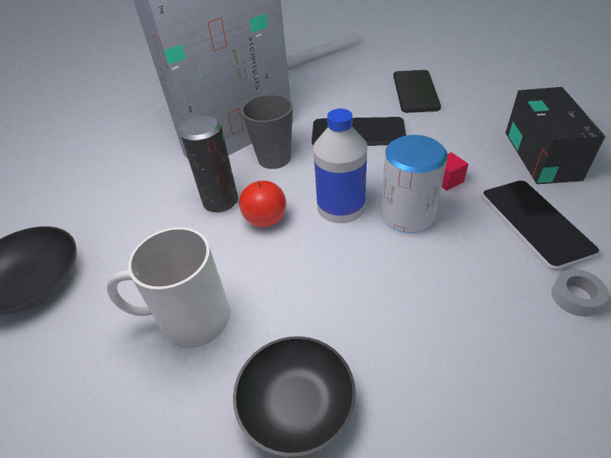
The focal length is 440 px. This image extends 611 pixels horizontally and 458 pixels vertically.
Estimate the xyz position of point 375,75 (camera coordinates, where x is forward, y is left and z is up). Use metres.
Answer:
(0.897, -0.142, 0.310)

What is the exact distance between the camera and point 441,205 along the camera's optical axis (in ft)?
2.046

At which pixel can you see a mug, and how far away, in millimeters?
(183, 302), 436 millimeters

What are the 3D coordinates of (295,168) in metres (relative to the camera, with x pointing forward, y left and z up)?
(0.705, 0.015, 0.097)

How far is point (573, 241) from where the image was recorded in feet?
1.810

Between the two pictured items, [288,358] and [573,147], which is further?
[573,147]

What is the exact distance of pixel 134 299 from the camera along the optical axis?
1.791 feet

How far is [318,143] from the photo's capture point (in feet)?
1.819

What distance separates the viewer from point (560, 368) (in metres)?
0.449

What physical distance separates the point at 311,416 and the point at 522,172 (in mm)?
476

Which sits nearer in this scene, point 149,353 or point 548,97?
point 149,353

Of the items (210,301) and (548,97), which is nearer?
(210,301)

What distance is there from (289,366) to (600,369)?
0.314 meters

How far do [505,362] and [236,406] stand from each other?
27.7 cm

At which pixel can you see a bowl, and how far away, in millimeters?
(33, 266), 590 millimeters

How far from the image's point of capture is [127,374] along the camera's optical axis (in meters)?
0.477

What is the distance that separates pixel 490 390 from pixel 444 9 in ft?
3.252

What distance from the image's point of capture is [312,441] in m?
0.405

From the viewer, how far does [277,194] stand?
1.924ft
